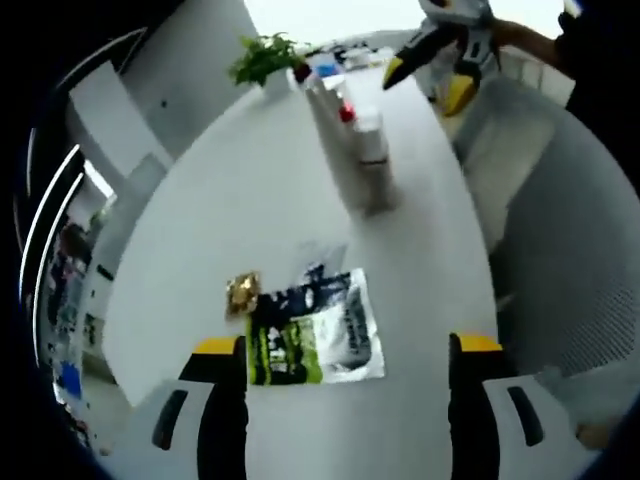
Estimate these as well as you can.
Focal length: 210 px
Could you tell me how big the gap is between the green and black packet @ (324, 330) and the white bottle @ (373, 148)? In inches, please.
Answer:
2.8
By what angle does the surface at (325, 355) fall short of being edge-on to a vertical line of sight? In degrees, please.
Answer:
87
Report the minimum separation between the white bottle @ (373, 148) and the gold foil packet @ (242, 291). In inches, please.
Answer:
6.4
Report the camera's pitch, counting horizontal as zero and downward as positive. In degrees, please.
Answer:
51
